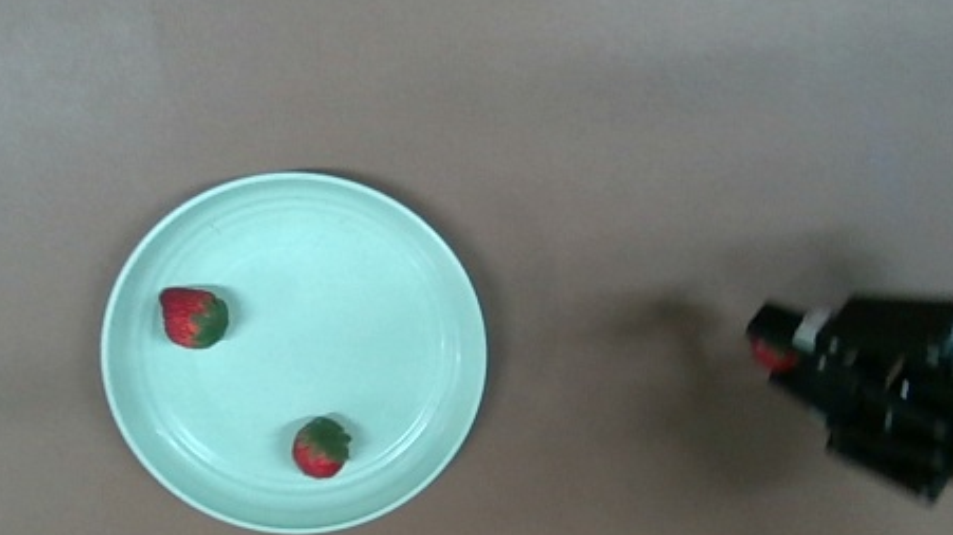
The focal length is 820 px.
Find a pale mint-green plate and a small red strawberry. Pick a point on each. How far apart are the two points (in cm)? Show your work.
Pale mint-green plate: pixel (353, 307), depth ≈ 44.7 cm
Small red strawberry: pixel (195, 309), depth ≈ 40.8 cm
Offset in the image plane ≈ 7.5 cm
Depth offset = 44.7 − 40.8 = 3.9 cm
Distance = √(offset in the image plane² + depth offset²) = √(7.5² + 3.9²) = 8.5 cm
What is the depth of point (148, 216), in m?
0.42
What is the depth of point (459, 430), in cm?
45.7
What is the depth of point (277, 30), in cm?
40.0
